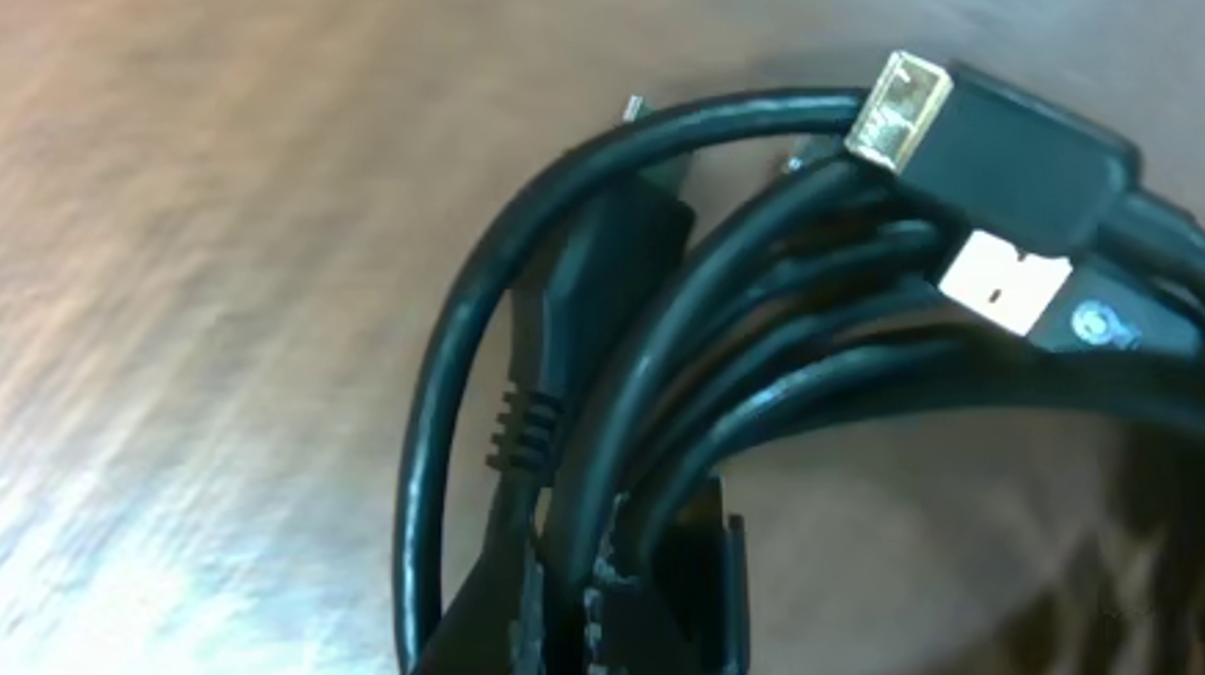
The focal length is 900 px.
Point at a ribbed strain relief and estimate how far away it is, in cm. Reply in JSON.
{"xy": [514, 422], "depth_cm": 10.6}
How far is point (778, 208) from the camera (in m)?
0.10
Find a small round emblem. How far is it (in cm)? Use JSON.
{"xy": [1098, 323], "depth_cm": 10.1}
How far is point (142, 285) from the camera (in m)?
0.13
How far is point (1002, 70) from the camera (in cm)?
13.4
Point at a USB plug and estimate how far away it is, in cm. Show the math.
Pixel: (905, 103)
Opposite edges: (870, 98), (1109, 211)
Size in pixels = sqrt((1109 - 870)^2 + (211 - 98)^2) = 264 px
Physical size ≈ 2.8 cm
Distance = focal length * physical size / size in pixels = 900 * 2.8 / 264 = 9.5 cm
